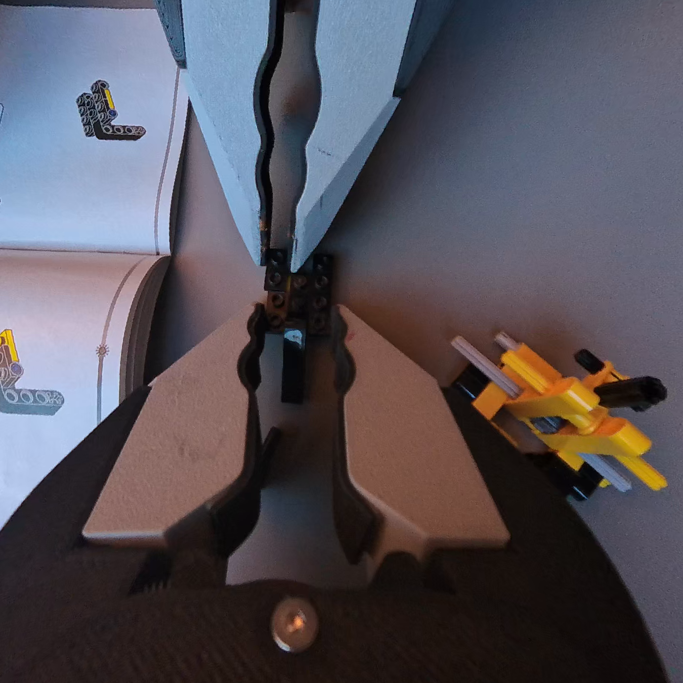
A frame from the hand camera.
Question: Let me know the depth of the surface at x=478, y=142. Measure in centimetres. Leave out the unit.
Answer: 17.8

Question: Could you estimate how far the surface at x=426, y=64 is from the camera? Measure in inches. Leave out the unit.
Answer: 7.2

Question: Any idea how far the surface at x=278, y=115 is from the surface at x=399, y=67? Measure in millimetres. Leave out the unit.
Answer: 77

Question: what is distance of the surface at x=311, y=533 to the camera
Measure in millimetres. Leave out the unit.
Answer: 138

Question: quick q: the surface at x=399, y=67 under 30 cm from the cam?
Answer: Yes

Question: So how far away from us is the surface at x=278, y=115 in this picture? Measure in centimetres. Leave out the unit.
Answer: 17.2

